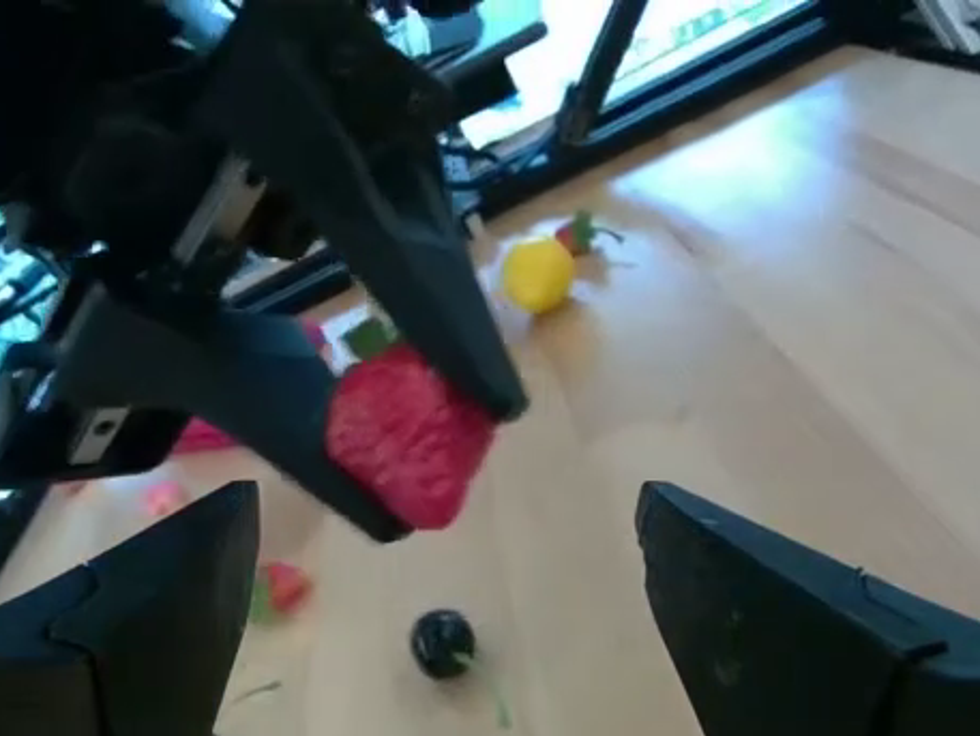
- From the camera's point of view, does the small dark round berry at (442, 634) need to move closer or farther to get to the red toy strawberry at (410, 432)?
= closer
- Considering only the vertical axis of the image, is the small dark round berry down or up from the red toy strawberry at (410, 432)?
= down
